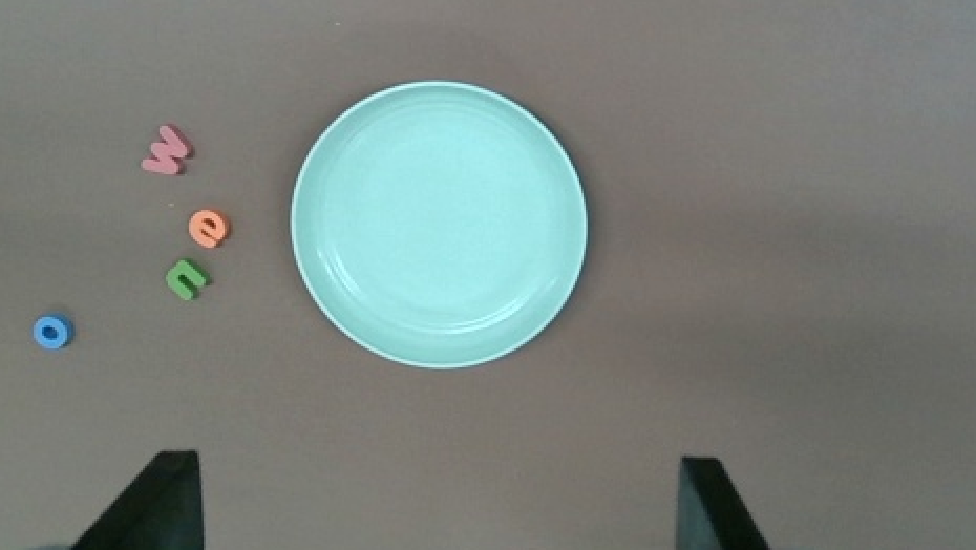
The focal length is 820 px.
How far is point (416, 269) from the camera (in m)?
0.572
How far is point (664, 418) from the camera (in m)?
0.594
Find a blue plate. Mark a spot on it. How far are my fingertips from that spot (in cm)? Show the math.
Where the fingertips would meet: pixel (447, 475), depth ≈ 16.4 cm
Blue plate: pixel (437, 213), depth ≈ 56.4 cm
Ahead = object depth - fingertip depth = 56.4 - 16.4 = 40.0 cm
Right of the fingertips ≈ -3.3 cm
Down from the fingertips ≈ -3.7 cm
Straight-line distance = √(ahead² + right² + down²) = √(40.0² + (-3.3)² + (-3.7)²) = 40.3 cm
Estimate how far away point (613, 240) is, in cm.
56.9
